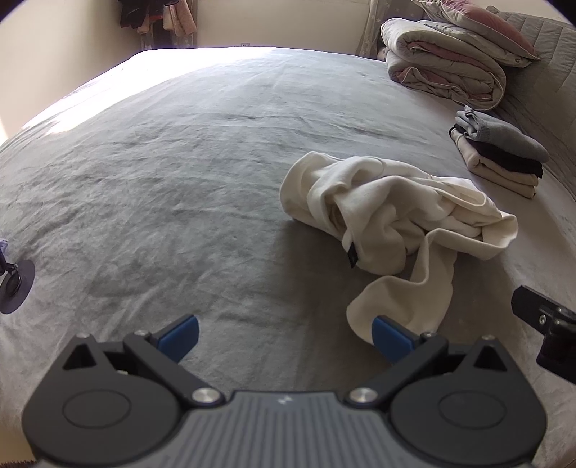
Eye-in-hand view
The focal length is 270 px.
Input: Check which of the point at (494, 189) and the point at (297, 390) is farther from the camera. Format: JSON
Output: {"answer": "point at (494, 189)"}
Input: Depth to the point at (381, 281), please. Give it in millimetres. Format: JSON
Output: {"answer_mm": 209}
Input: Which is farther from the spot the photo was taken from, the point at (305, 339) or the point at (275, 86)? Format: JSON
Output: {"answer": "point at (275, 86)"}
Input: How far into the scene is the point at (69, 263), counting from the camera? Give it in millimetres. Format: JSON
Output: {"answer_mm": 241}
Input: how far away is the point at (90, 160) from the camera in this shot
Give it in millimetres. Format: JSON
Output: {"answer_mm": 379}
